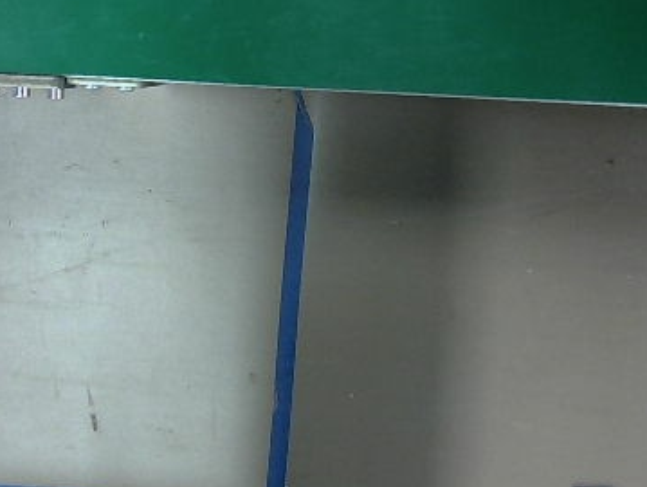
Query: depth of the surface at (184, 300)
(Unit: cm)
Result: The camera is 44.5 centimetres from the surface at (184, 300).
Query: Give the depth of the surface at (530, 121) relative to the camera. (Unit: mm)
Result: About 441 millimetres from the camera.
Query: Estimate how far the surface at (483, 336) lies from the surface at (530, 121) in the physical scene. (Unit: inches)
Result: About 4.6 inches apart.
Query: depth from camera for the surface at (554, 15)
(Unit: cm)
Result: I'd say 35.9 centimetres.
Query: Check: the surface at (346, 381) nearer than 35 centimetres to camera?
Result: No.
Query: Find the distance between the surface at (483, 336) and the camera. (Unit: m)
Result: Roughly 0.462 metres from the viewpoint.
